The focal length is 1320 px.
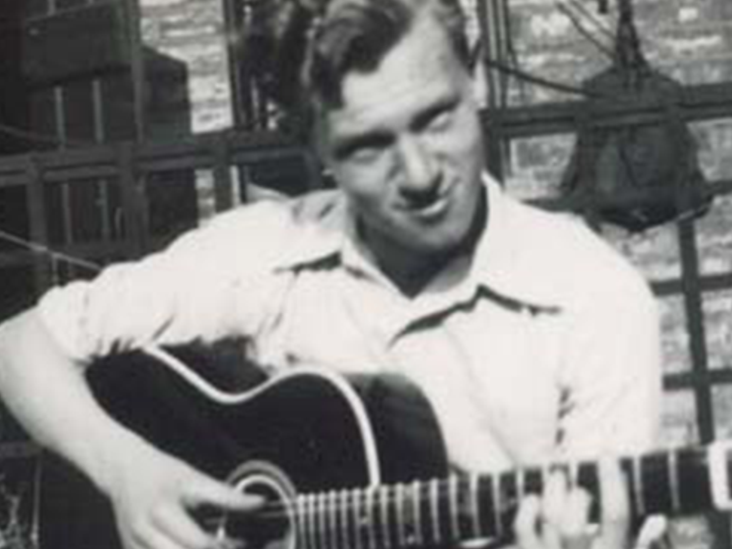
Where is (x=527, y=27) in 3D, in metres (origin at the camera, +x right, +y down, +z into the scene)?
(0.50, -0.77, 4.06)

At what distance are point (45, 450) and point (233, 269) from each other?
0.48m

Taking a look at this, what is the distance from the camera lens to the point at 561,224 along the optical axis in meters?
2.28

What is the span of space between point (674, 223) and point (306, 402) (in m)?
1.19

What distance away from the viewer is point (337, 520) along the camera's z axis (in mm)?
2107

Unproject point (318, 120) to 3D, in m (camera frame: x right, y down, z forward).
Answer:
(-0.08, -0.25, 2.17)

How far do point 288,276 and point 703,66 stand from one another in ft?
7.02

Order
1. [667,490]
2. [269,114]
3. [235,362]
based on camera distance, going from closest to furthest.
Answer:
[667,490], [235,362], [269,114]

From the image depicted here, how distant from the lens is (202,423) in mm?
2275

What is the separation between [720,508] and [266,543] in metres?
0.73

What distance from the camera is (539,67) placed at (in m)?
4.04

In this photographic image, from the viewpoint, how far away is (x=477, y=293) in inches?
87.1

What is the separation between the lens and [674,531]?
326 centimetres

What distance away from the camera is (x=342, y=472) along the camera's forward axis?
6.96 ft

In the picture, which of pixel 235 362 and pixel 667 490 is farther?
pixel 235 362

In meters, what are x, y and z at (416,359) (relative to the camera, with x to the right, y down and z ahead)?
(0.09, 0.14, 2.23)

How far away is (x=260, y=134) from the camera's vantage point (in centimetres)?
294

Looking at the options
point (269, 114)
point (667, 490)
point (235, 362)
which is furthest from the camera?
point (269, 114)

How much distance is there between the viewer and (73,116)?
437 centimetres

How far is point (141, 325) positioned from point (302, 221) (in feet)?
1.10

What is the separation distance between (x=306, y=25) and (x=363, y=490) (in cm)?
75

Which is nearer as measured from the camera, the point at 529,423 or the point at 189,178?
the point at 529,423
